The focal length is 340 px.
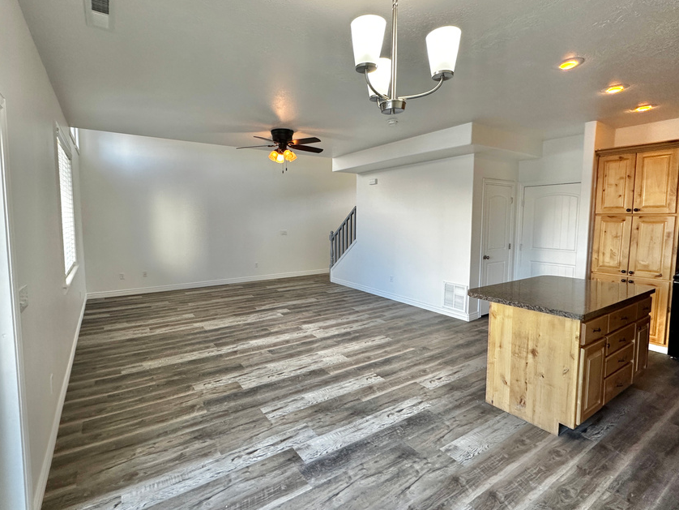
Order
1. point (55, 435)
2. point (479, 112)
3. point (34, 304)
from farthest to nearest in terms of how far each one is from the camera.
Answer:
point (479, 112) > point (55, 435) > point (34, 304)

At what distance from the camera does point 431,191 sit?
5.48 metres

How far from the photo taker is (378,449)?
7.53ft

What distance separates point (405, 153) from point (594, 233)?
2569mm

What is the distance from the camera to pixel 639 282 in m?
4.08

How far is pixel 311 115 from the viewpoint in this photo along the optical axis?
3838 mm

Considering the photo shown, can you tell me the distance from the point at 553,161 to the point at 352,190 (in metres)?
4.71

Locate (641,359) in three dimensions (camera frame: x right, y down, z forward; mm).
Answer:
(2610, 901, 3196)

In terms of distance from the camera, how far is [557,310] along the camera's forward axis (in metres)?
2.33

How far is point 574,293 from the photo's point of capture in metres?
2.81

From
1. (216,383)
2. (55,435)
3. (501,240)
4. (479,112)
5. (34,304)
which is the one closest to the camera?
(34,304)

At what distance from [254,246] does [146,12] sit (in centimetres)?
589

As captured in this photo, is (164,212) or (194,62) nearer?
(194,62)

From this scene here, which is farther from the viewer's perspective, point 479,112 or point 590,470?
point 479,112

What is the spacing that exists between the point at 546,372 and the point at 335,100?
297 cm

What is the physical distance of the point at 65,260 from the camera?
10.7 feet

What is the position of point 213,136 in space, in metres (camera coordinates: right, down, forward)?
(-1.90, -1.77, 4.80)

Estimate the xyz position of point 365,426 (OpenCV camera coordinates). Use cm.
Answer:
(18, 125, 252)

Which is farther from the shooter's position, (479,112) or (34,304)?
(479,112)

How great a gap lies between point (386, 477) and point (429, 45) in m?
2.39

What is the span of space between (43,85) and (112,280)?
4.42 meters

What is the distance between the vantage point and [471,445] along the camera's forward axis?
7.81 feet

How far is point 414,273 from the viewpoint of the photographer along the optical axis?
19.3 ft
